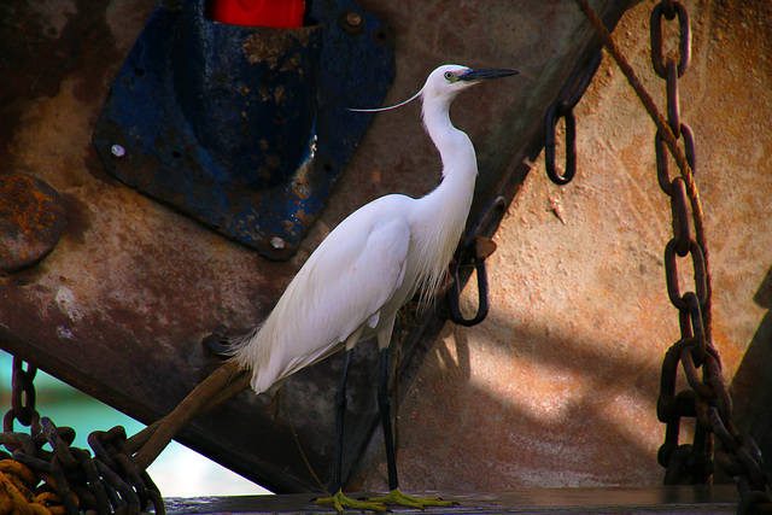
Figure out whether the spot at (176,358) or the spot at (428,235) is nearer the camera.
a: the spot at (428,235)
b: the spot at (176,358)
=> a
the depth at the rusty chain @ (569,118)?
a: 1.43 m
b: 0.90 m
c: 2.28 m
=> a
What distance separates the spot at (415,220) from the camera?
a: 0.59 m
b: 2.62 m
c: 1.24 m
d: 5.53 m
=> c
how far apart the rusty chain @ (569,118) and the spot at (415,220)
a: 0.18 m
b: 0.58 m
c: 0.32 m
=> c
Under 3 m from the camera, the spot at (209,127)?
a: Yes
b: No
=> a
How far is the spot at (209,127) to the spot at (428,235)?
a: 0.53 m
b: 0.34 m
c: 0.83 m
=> b
